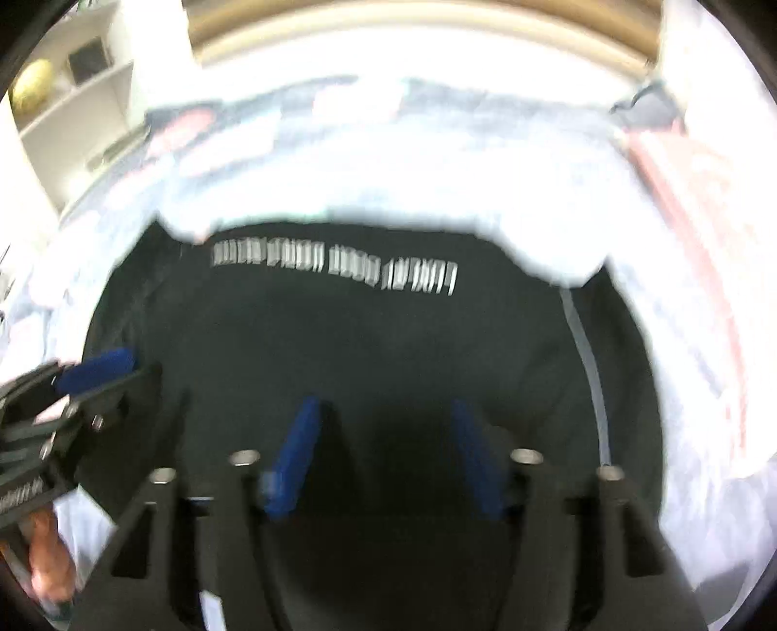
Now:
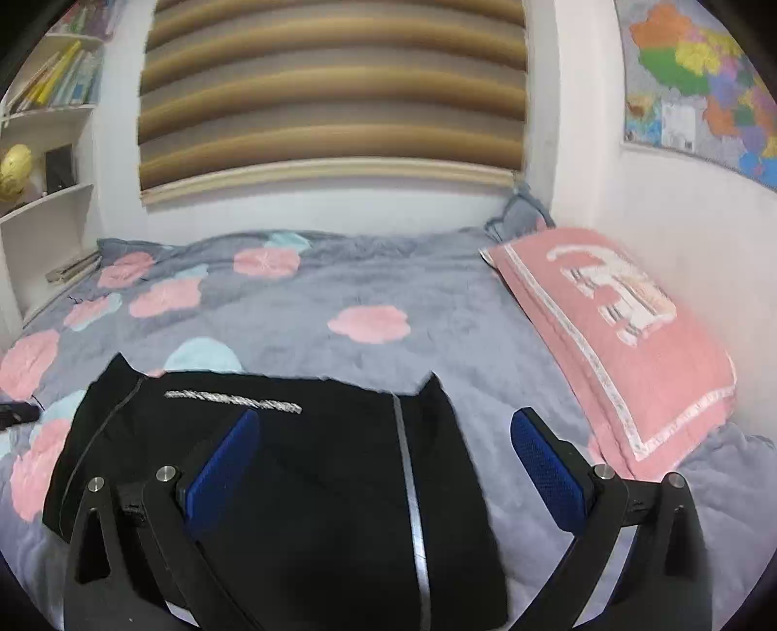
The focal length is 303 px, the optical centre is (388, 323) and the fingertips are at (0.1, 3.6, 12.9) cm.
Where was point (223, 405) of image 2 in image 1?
[305, 272]
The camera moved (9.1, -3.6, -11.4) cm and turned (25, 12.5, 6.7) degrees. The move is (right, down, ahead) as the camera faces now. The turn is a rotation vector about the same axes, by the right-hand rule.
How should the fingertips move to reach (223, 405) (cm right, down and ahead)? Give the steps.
In image 1: (305, 272)
Lens distortion: too large to triangulate
Estimated depth: about 30.1 cm
Right of the camera: about -19.0 cm
Down from the camera: about 9.4 cm
From the fingertips = (right, down, depth) - fingertips = (-19.0, 9.4, 30.1) - (0.1, 3.6, 12.9) = (-19.1, 5.8, 17.2) cm
Between the fingers? no
